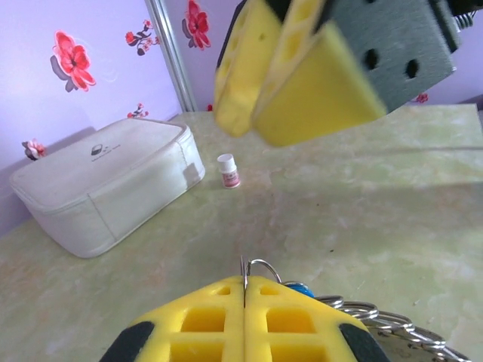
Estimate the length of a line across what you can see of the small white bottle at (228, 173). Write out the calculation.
Physical size ≈ 5.7 cm
Endpoints: (224, 155), (233, 188)
Size in pixels = √((233 - 224)² + (188 - 155)²) = 34 px
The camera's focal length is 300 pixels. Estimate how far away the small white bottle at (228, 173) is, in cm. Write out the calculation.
Distance = focal length × physical size / size in pixels = 300 × 5.7 / 34 = 50.3 cm
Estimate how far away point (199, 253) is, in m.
0.374
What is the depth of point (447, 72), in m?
0.098
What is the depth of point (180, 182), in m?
0.487
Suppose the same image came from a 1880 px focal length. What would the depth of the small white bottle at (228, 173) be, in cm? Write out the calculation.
Distance = focal length × physical size / size in pixels = 1880 × 5.7 / 34 = 315.2 cm
